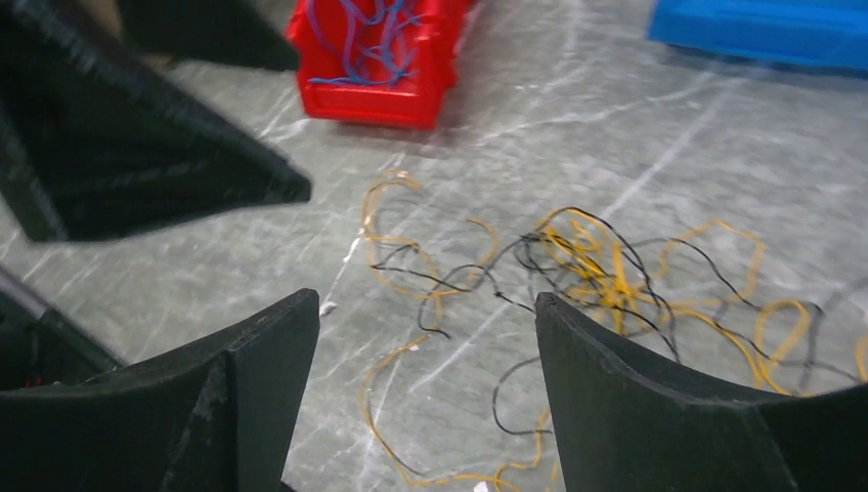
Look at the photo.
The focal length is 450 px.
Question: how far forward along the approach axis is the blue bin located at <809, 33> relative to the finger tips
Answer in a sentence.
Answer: The remaining forward travel before the fingers are even with the blue bin is 7.7 inches.

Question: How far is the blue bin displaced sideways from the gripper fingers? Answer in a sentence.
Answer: The TCP must translate sideways to align with the blue bin, by 9.2 inches to the right.

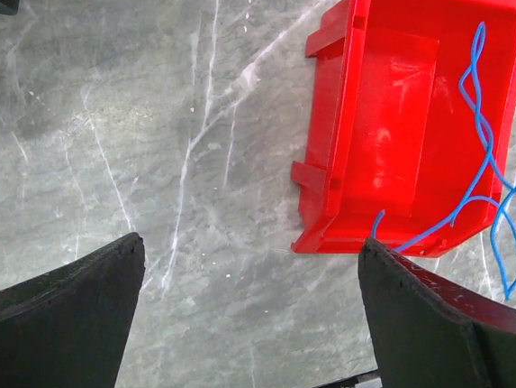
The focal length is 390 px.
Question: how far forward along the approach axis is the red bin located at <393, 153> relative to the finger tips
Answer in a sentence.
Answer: The remaining forward travel before the fingers are even with the red bin is 5.6 inches.

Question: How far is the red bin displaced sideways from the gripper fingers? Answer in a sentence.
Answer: The TCP must translate sideways to align with the red bin, by 4.2 inches to the right.

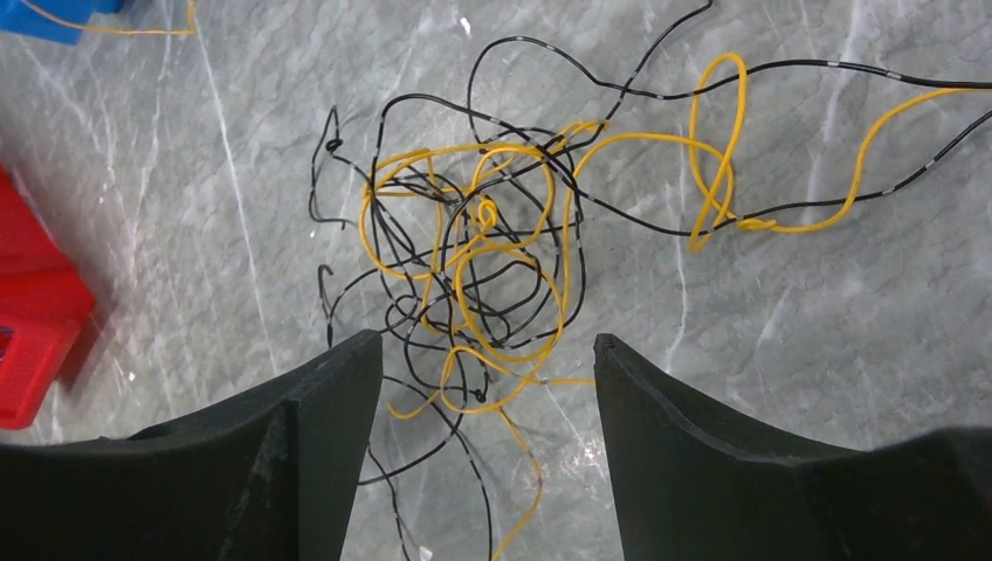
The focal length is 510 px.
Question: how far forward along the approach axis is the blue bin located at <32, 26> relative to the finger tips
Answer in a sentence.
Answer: The remaining forward travel before the fingers are even with the blue bin located at <32, 26> is 7.2 inches.

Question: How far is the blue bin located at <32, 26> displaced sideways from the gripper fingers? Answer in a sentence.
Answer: The TCP must translate sideways to align with the blue bin located at <32, 26>, by 9.3 inches to the left.

